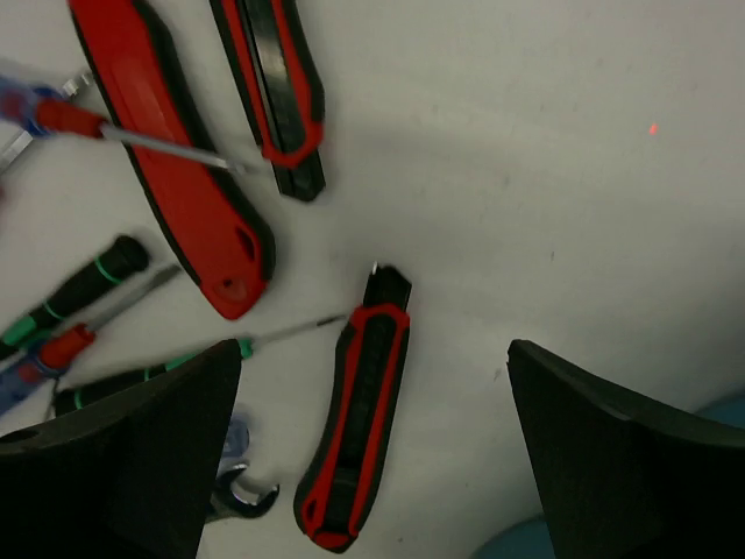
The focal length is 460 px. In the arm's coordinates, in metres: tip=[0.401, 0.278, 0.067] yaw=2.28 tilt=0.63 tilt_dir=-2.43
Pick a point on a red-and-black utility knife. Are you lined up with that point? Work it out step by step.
Red-and-black utility knife: pixel (338, 489)
Spot straight below the gripper: (373, 306)
Gap right in the image ≈ -0.020 m
Gap up in the image ≈ -0.094 m
Image right, in the arm's axes = (cos(yaw), sin(yaw)) = (cos(2.28), sin(2.28)) = (-0.651, 0.759)
Image up, in the arm's axes = (-sin(yaw), cos(yaw)) = (-0.759, -0.651)
Move = gap right * image right + gap up * image up = -0.020 * (-0.651, 0.759) + (-0.094) * (-0.759, -0.651) = (0.084, 0.046) m
Goal = tip + move = (0.401, 0.278) + (0.084, 0.046) = (0.485, 0.324) m
Distance to move = sqrt(0.084^2 + 0.046^2) = 0.096 m
Lined up (within 0.02 m)? 0.096 >= 0.02, so no
